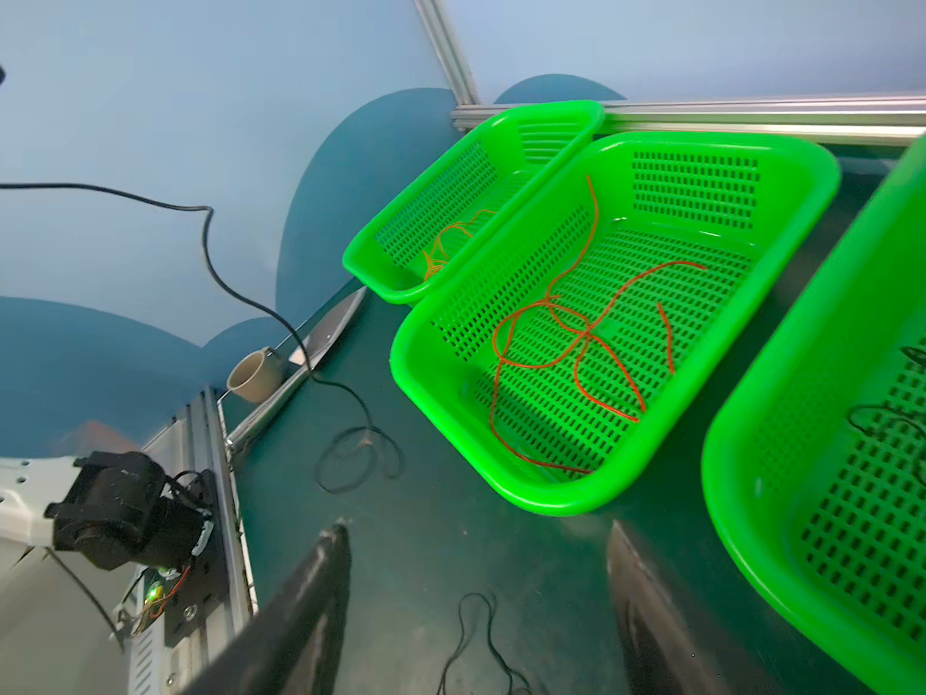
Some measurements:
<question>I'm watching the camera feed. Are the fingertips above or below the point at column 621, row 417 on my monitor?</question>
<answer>The fingertips appear below the point at column 621, row 417 in the photo.</answer>
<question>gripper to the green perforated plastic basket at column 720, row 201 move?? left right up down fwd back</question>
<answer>Head 25.9 cm right, 1.5 cm up and 35.7 cm forward.</answer>
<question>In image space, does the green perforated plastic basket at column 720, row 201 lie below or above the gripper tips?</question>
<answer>The green perforated plastic basket at column 720, row 201 appears above the gripper tips in the image.</answer>
